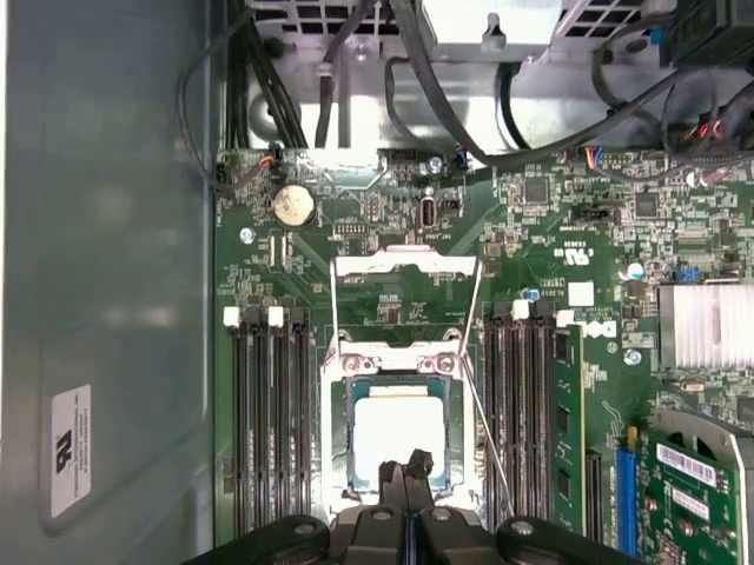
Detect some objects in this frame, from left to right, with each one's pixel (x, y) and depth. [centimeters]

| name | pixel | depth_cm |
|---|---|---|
| black cable | [265, 72] | 24.4 |
| black cable | [329, 54] | 24.9 |
| black cable | [407, 21] | 16.7 |
| green computer motherboard | [504, 325] | 22.9 |
| black cable | [508, 72] | 25.0 |
| black cable | [614, 101] | 22.9 |
| green expansion card | [692, 472] | 18.8 |
| silver metal heatsink | [703, 326] | 23.3 |

